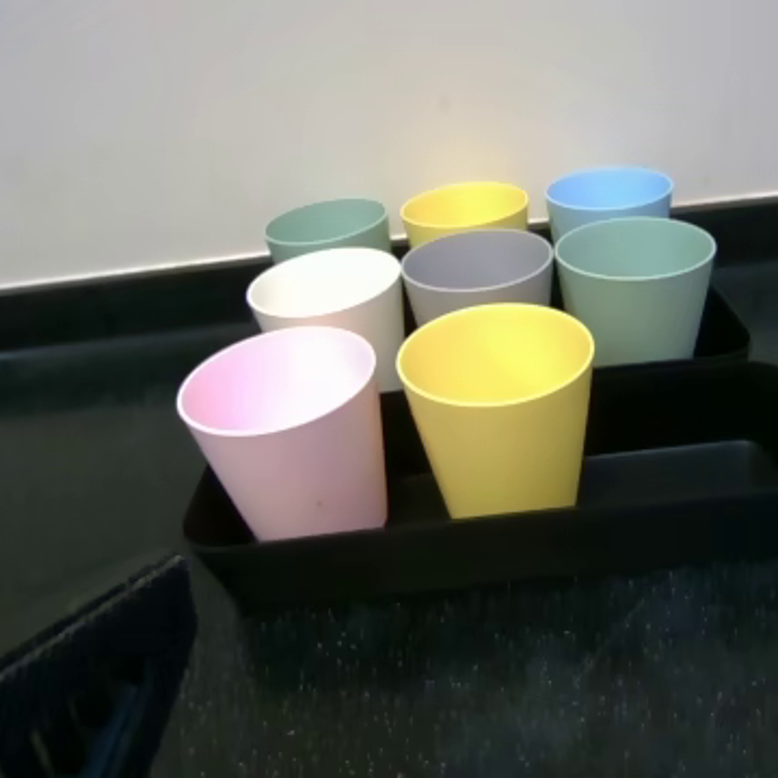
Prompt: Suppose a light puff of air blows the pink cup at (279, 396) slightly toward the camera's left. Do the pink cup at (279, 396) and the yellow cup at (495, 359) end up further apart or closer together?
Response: further apart

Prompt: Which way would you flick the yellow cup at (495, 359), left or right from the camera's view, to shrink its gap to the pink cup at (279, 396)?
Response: left

